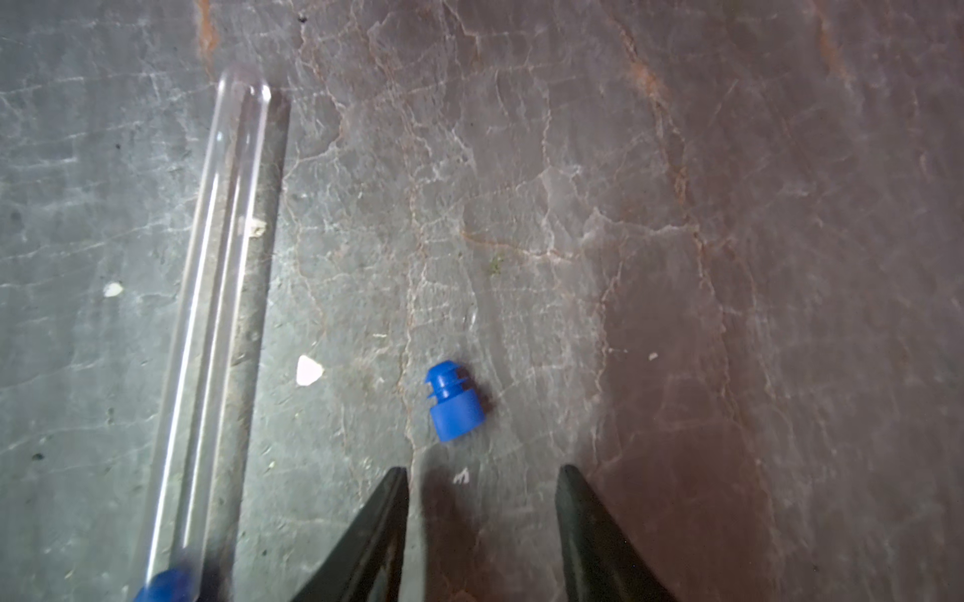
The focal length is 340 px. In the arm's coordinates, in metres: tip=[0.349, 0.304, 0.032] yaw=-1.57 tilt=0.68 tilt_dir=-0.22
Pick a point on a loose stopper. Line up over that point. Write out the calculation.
Loose stopper: at (453, 404)
Going straight down, the gripper lands at: (469, 471)
Gap right in the picture ≈ -0.007 m
Gap up in the picture ≈ 0.021 m
Picture right, in the arm's axes = (cos(yaw), sin(yaw)) = (cos(-1.57), sin(-1.57)) = (0.001, -1.000)
Picture up, in the arm's axes = (-sin(yaw), cos(yaw)) = (1.000, 0.001)
Move = gap right * picture right + gap up * picture up = -0.007 * (0.001, -1.000) + 0.021 * (1.000, 0.001) = (0.021, 0.007) m
New position = tip + move = (0.349, 0.304) + (0.021, 0.007) = (0.370, 0.311) m
Distance to move = sqrt(0.021^2 + 0.007^2) = 0.022 m
Lined up to begin with (within 0.02 m)? 0.022 >= 0.02, so no
